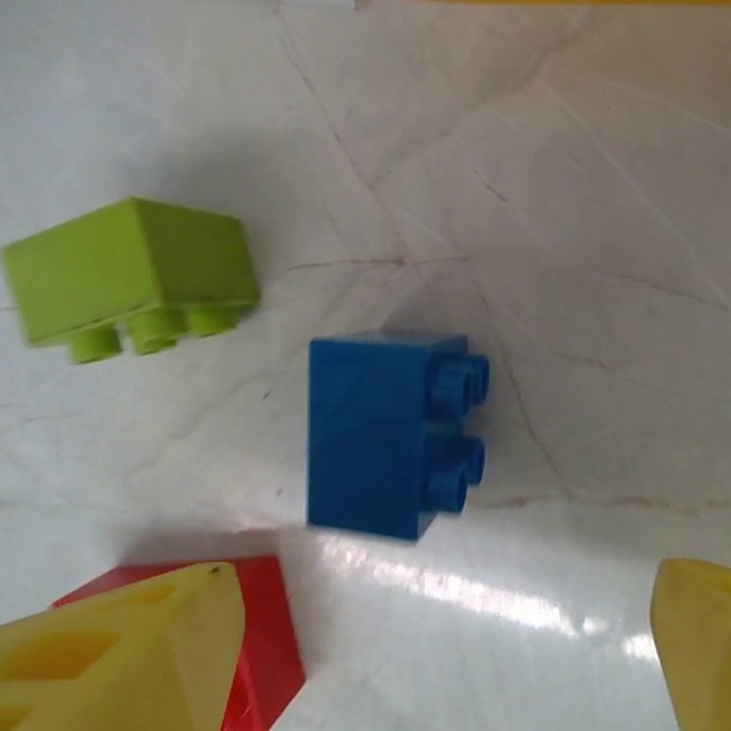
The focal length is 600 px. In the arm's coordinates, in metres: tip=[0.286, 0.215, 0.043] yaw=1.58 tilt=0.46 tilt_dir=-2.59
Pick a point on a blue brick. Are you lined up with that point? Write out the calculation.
Blue brick: pixel (383, 434)
Where the gripper would land: (482, 527)
Gap right in the image ≈ -0.010 m
Gap up in the image ≈ 0.025 m
Image right, in the arm's axes = (cos(yaw), sin(yaw)) = (cos(1.58), sin(1.58)) = (-0.009, 1.000)
Image up, in the arm's axes = (-sin(yaw), cos(yaw)) = (-1.000, -0.009)
Move = gap right × image right + gap up × image up = -0.010 × (-0.009, 1.000) + 0.025 × (-1.000, -0.009) = (-0.025, -0.010) m
New position = tip + move = (0.286, 0.215) + (-0.025, -0.010) = (0.261, 0.205) m
Length of the move = √((-0.025)² + (-0.010)²) = 0.027 m
Lined up (within 0.02 m)? 0.027 ≥ 0.02, so no
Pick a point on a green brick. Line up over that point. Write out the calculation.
Green brick: pixel (131, 274)
Where the gripper would land: (482, 527)
Gap right in the image ≈ -0.055 m
Gap up in the image ≈ 0.052 m
Image right, in the arm's axes = (cos(yaw), sin(yaw)) = (cos(1.58), sin(1.58)) = (-0.009, 1.000)
Image up, in the arm's axes = (-sin(yaw), cos(yaw)) = (-1.000, -0.009)
Move = gap right × image right + gap up × image up = -0.055 × (-0.009, 1.000) + 0.052 × (-1.000, -0.009) = (-0.052, -0.055) m
New position = tip + move = (0.286, 0.215) + (-0.052, -0.055) = (0.234, 0.160) m
Length of the move = √((-0.052)² + (-0.055)²) = 0.076 m
Lined up before moving (within 0.02 m)? 0.076 ≥ 0.02, so no
